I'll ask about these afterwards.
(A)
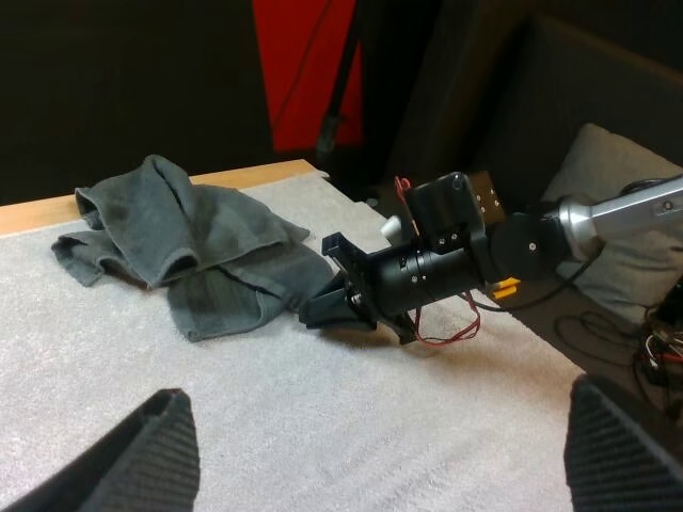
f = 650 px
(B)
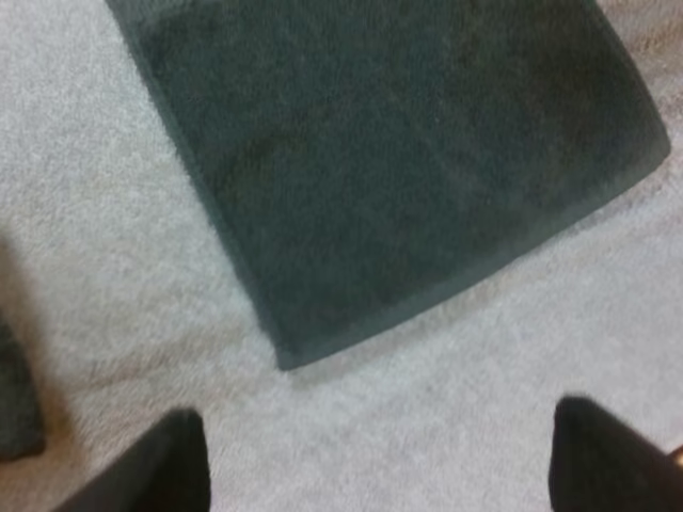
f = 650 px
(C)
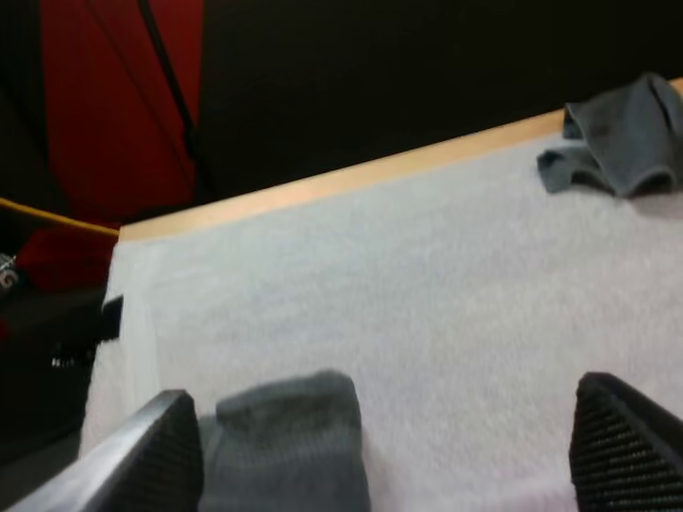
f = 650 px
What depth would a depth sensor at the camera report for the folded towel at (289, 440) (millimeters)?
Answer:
489
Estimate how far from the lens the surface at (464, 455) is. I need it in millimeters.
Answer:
491
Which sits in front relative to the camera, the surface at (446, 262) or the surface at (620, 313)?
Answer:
surface at (620, 313)
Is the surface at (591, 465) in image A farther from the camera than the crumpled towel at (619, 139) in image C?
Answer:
No.
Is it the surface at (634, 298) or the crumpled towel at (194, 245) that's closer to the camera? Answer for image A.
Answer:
crumpled towel at (194, 245)
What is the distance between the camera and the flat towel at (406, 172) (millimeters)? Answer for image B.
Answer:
386
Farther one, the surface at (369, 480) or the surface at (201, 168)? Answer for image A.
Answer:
surface at (201, 168)
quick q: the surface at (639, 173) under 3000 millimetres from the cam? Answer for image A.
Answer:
Yes.
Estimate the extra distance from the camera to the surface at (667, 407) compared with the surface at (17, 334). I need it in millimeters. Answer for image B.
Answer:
87
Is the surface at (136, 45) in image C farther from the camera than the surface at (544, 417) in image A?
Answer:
Yes.
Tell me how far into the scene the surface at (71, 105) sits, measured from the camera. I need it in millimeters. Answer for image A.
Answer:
1231
